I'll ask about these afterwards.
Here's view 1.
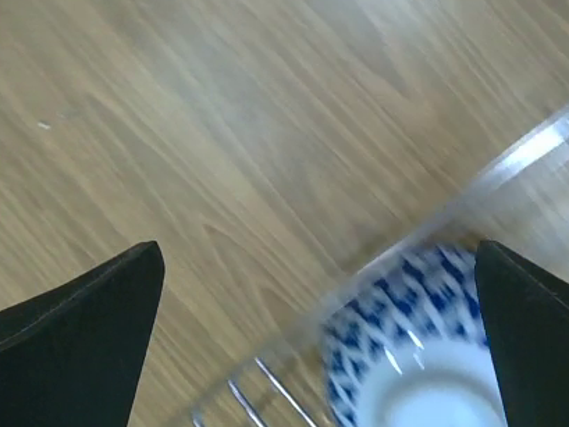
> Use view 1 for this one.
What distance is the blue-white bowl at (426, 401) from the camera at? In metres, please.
0.21 metres
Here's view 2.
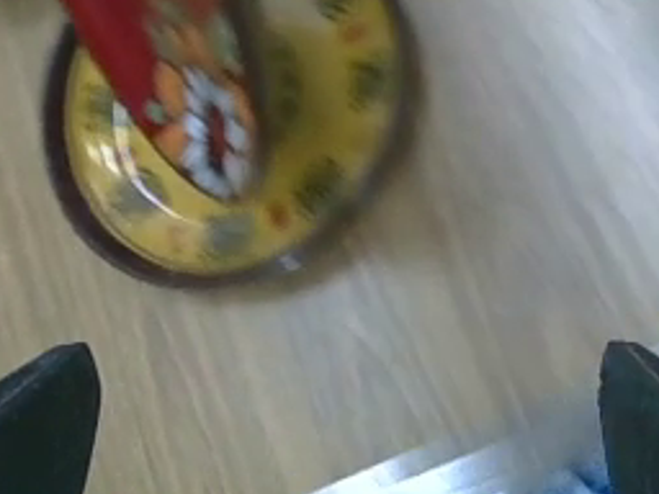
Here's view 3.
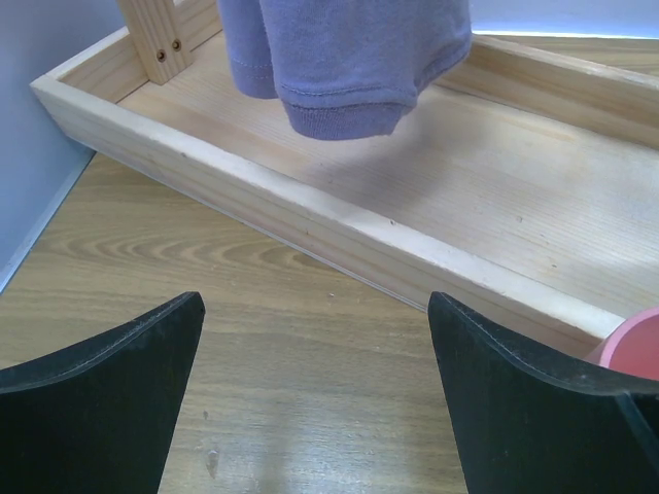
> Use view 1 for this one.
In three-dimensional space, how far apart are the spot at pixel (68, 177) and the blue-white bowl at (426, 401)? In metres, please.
0.23 metres
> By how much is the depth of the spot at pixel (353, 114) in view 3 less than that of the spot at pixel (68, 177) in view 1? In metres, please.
0.15 metres
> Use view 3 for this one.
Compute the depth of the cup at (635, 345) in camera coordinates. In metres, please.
0.14 metres
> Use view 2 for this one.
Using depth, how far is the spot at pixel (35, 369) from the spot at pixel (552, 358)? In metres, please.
0.23 metres
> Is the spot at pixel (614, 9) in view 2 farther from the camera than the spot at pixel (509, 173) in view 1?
yes
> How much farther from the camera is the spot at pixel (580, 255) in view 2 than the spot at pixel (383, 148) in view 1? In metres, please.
0.06 metres
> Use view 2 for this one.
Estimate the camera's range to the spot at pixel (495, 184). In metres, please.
0.35 metres
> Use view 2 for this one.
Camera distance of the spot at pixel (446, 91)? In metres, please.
0.36 metres
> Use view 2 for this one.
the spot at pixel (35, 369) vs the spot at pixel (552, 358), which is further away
the spot at pixel (552, 358)
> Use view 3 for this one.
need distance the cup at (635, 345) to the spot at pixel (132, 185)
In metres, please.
0.34 metres
